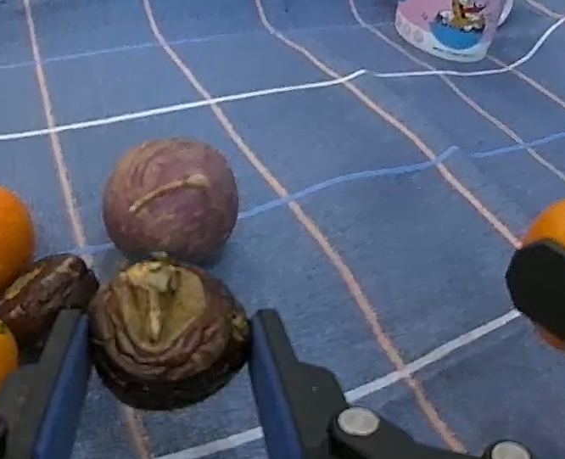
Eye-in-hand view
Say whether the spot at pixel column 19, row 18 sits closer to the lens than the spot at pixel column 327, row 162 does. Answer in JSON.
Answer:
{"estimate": false}
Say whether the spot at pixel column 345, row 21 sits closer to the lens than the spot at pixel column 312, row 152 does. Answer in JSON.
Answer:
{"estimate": false}
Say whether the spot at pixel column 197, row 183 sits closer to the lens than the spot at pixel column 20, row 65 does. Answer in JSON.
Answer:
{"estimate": true}
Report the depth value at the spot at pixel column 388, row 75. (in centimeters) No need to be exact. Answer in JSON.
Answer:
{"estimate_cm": 34}
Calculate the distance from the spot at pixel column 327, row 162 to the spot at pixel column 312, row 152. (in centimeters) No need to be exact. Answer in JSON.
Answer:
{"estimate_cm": 1}
